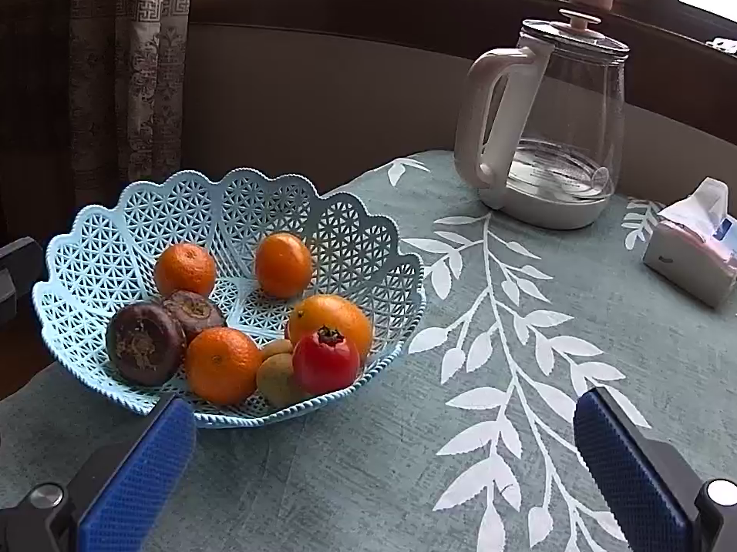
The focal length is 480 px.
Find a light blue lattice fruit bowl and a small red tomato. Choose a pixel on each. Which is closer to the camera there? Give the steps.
Light blue lattice fruit bowl: at (99, 267), depth ≈ 25.4 cm
Small red tomato: at (326, 357), depth ≈ 19.3 cm
Depths: 19.3 < 25.4
Closer to the camera: small red tomato
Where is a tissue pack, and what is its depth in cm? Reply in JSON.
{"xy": [698, 246], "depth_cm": 35.7}
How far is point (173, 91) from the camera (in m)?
0.83
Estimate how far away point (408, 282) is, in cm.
26.6
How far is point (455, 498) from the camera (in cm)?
20.3
